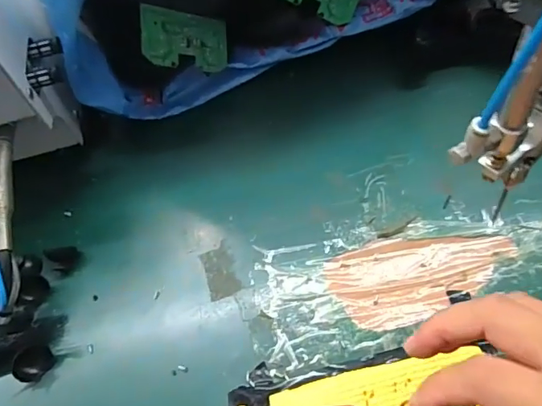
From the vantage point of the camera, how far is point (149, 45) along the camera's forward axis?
43.1cm

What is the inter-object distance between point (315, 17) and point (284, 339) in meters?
0.323

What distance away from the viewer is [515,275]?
35.5 centimetres

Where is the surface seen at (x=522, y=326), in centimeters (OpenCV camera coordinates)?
(10.1, 5.0, 18.2)

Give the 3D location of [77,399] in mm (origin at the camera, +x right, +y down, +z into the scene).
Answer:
(-140, 142, 347)

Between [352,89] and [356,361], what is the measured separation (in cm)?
28.4

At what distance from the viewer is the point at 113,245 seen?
0.421m

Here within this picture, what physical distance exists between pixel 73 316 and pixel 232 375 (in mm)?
142

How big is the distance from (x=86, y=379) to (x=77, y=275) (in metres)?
0.089

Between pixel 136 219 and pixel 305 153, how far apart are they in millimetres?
185

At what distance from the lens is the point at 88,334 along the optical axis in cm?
37.2

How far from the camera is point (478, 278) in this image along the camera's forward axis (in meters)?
0.357

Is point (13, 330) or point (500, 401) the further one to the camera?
point (13, 330)

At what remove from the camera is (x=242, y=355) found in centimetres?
34.5

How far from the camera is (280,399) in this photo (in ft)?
1.026

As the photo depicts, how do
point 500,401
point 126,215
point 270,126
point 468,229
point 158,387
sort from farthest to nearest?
point 270,126 > point 126,215 > point 468,229 > point 158,387 > point 500,401

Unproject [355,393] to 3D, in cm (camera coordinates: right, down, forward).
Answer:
(5.6, 12.6, 30.8)

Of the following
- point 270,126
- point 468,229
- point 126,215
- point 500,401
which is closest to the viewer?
point 500,401

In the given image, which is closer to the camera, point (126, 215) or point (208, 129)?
point (126, 215)

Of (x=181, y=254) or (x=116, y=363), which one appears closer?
(x=116, y=363)

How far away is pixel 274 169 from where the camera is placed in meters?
0.487

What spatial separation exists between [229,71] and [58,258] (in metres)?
0.250

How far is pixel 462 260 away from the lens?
365 millimetres
